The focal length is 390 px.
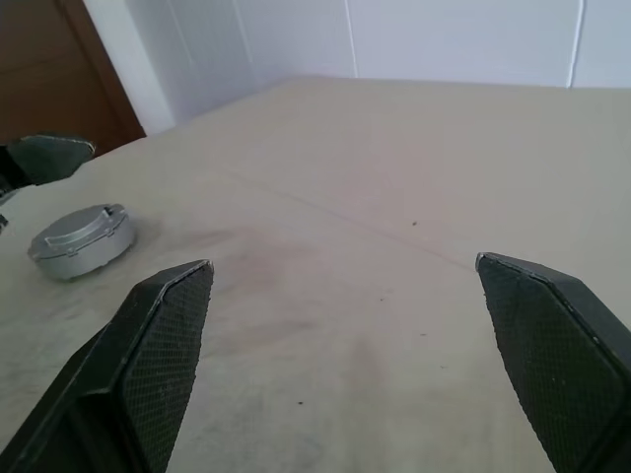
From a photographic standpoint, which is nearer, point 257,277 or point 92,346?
point 92,346

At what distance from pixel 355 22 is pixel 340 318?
2.132ft

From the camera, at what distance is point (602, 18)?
0.424 metres

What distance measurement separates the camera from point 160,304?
2.82 inches

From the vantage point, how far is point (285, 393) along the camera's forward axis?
0.696 feet

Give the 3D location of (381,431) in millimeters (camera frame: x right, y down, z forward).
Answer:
(33, 91, 181)

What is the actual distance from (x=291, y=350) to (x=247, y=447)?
6.1 cm

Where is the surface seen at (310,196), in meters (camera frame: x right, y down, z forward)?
(-0.001, -0.040, 0.384)

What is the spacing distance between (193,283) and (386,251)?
217 millimetres

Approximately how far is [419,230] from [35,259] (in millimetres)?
339

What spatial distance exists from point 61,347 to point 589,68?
613mm

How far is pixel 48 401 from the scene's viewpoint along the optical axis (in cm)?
5.6

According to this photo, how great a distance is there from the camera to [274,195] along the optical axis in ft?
1.326

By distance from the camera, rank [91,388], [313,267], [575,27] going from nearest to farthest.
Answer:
[91,388] < [313,267] < [575,27]

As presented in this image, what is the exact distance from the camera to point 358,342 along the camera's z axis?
0.229 metres

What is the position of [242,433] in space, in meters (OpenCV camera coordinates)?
(-0.035, 0.101, 0.198)

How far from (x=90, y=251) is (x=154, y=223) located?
77 millimetres

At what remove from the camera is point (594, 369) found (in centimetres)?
6.1

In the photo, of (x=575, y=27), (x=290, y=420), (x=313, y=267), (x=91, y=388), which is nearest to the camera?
(x=91, y=388)

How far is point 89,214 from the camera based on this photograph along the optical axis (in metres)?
0.375

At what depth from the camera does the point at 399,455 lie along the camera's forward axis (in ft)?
0.554

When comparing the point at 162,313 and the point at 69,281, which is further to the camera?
the point at 69,281

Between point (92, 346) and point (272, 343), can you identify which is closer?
point (92, 346)
